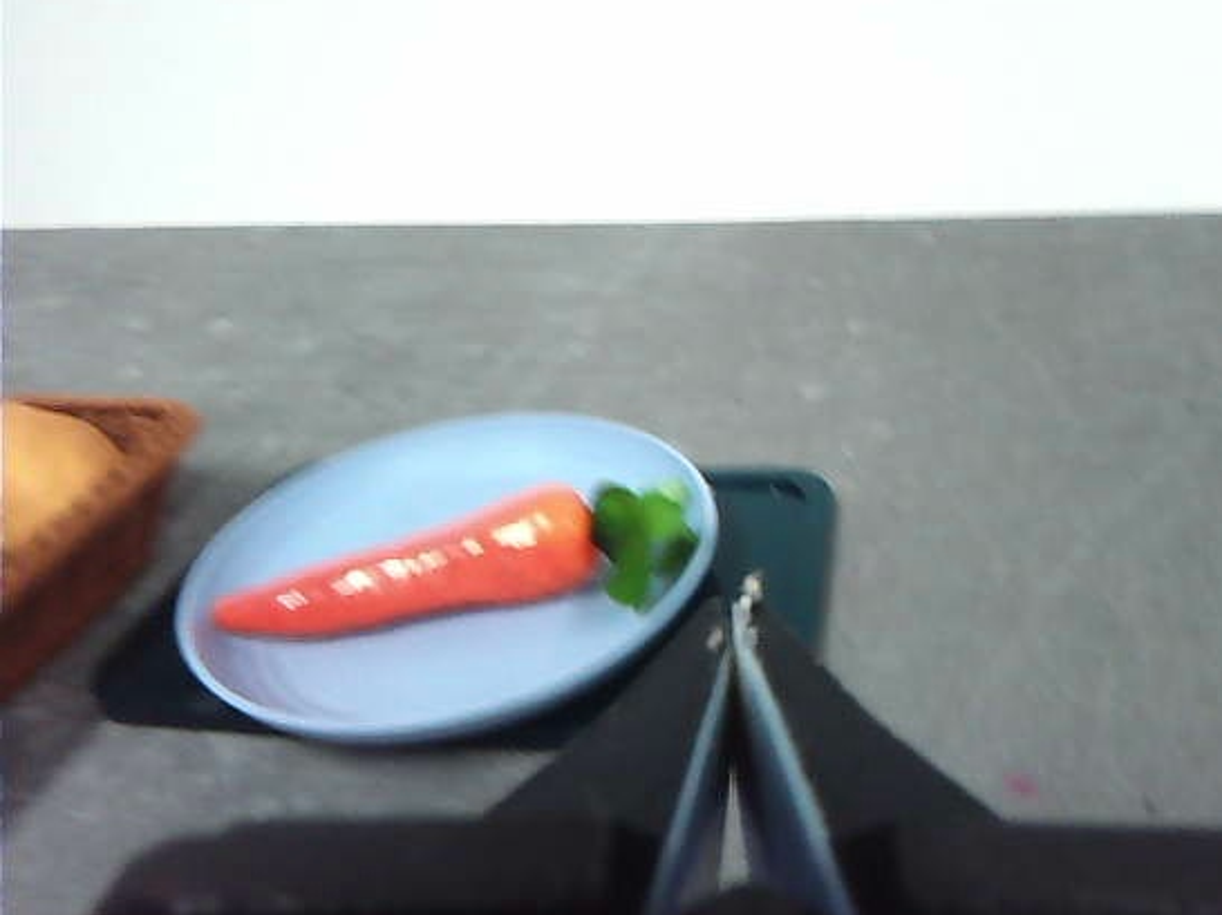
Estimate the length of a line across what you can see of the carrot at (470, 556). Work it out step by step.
True size ≈ 14.7 cm
Endpoints: (294, 573), (691, 536)
Size in pixels = √((691 − 294)² + (573 − 536)²) = 399 px
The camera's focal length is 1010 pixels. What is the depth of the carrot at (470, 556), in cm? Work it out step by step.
Depth = focal length × true size / size in pixels = 1010 × 14.7 / 399 = 37.2 cm
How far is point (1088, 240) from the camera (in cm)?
68.0
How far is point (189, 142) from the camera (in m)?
0.816
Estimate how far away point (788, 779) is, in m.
0.089
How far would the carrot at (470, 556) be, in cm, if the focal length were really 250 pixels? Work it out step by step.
Depth = focal length × true size / size in pixels = 250 × 14.7 / 399 = 9.2 cm
